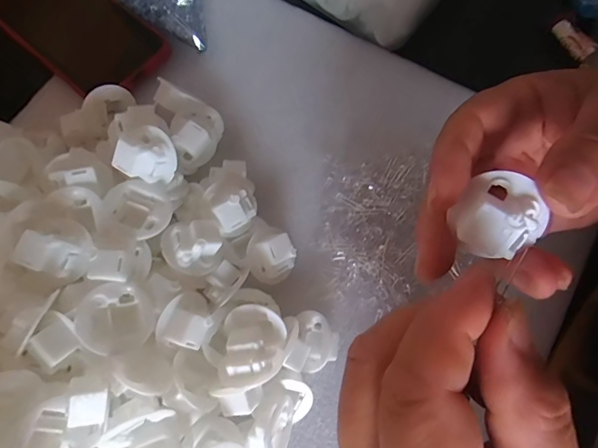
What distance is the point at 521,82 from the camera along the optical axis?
0.525 ft

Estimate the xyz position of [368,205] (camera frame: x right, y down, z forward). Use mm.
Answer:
(45, -12, 255)

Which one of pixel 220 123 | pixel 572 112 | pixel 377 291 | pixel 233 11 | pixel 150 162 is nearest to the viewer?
pixel 572 112

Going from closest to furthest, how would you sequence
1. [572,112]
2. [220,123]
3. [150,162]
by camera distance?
1. [572,112]
2. [150,162]
3. [220,123]

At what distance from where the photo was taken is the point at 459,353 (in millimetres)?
100

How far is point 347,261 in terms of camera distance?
0.811 ft

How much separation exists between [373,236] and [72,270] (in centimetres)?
16.3

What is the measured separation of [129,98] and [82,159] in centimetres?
6.6

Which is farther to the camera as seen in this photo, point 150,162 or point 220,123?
point 220,123

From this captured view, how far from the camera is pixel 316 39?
0.302 metres

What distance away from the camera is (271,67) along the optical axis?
0.977 feet

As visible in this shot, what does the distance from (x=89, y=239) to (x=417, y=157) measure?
0.647 feet

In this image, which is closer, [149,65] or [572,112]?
[572,112]

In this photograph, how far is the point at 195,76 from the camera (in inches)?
11.35

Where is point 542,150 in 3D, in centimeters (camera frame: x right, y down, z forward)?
(10.7, -3.2, 17.2)

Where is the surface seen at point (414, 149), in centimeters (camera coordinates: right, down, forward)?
(7.7, -4.9, 26.6)

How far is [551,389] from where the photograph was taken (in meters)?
0.104

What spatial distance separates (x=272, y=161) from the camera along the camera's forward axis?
0.273 meters

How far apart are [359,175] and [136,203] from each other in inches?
5.29

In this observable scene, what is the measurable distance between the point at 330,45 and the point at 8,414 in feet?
0.938

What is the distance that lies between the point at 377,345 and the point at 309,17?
0.268 m

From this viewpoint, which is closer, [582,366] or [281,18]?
[582,366]

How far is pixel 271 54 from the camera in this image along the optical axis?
0.985 feet
